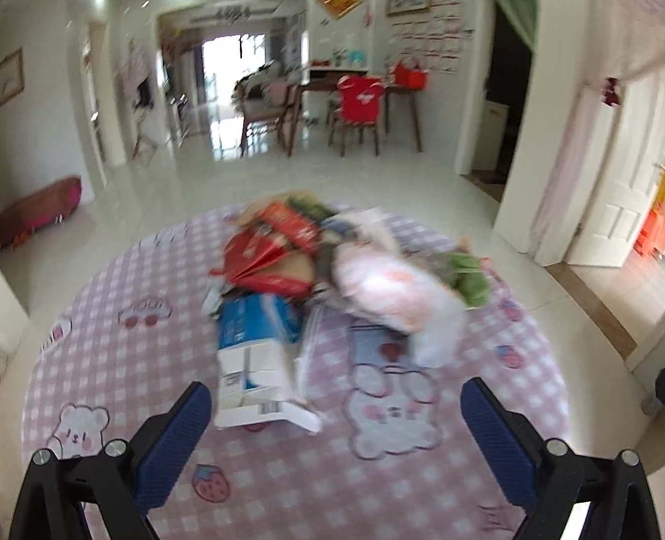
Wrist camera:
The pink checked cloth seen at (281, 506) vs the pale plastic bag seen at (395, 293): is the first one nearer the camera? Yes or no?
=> yes
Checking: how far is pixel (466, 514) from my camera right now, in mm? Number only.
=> 137
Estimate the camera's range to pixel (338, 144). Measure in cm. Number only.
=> 299.3
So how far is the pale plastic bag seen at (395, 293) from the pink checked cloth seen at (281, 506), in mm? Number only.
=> 163
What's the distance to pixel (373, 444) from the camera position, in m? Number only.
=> 0.183
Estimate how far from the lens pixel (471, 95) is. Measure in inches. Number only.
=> 83.9
